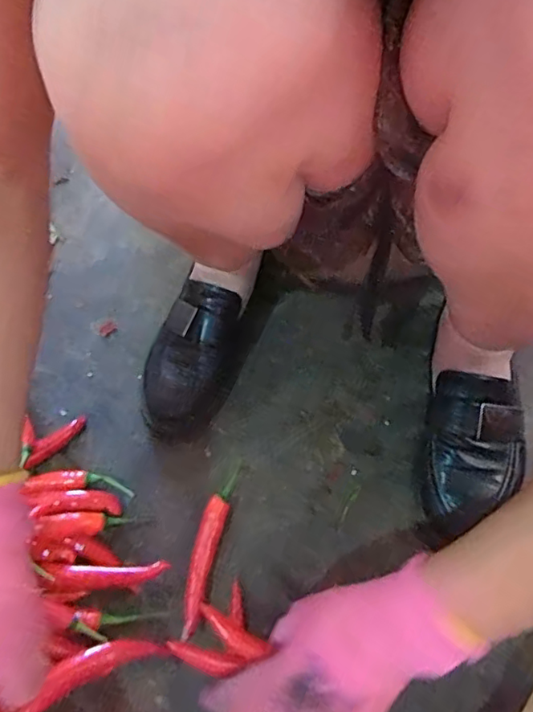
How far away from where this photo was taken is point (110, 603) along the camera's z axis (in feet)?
1.52

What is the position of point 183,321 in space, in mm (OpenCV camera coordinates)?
(-80, -33, 536)

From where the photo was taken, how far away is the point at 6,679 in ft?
1.01

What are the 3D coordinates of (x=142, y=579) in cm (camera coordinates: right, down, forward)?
(-10.6, 19.0, 47.6)

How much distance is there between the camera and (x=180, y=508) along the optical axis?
520 millimetres

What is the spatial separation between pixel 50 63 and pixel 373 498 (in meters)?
0.42

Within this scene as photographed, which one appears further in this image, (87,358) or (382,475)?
(87,358)

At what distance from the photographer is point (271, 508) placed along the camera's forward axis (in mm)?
508

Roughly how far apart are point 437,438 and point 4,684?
356 mm

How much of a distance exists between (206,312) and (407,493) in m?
0.25

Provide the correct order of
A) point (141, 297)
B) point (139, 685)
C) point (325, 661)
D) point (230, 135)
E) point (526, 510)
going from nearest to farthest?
point (230, 135), point (526, 510), point (325, 661), point (139, 685), point (141, 297)

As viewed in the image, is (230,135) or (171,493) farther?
(171,493)

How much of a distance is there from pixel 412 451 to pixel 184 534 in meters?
0.22

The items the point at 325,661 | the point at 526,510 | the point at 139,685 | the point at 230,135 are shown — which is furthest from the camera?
the point at 139,685

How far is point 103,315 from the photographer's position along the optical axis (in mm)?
645

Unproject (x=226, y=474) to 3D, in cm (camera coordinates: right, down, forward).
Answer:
(-3.8, 11.3, 53.3)

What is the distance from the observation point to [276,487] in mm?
518

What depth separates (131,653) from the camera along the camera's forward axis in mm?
433

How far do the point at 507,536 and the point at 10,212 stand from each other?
1.060ft

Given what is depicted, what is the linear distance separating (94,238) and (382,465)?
0.44 meters

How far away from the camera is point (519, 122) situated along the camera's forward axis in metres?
0.16

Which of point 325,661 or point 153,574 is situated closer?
point 325,661

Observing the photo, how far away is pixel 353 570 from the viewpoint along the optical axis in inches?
18.47
